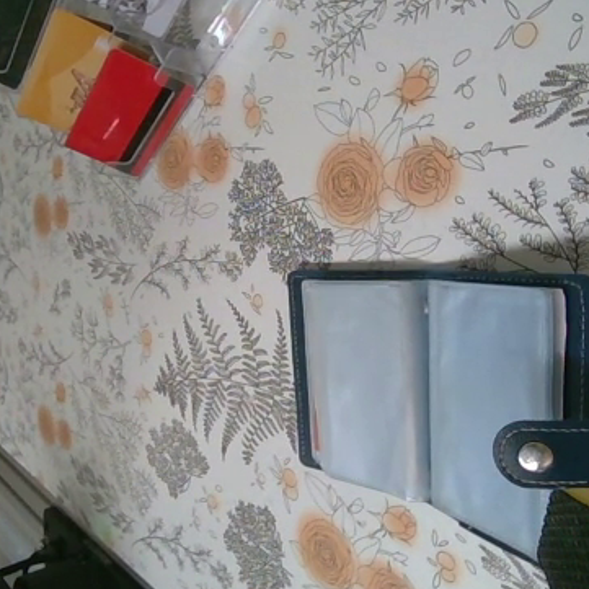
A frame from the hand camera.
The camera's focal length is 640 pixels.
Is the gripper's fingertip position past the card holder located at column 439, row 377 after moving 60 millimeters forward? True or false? False.
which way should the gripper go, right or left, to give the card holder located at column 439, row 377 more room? Left.
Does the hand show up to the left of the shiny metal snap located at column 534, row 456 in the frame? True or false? True.
